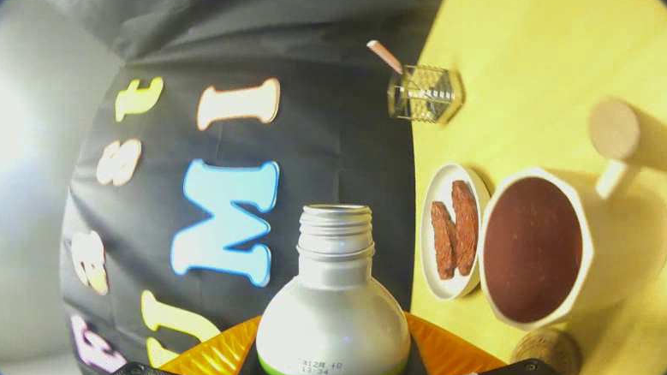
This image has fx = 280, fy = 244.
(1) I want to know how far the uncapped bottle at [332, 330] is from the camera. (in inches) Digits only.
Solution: 3.3
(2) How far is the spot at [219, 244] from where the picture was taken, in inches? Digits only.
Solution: 23.8
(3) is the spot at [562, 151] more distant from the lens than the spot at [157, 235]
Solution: nope
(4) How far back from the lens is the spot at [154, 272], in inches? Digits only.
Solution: 23.5
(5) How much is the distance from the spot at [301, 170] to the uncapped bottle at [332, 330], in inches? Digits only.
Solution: 22.9
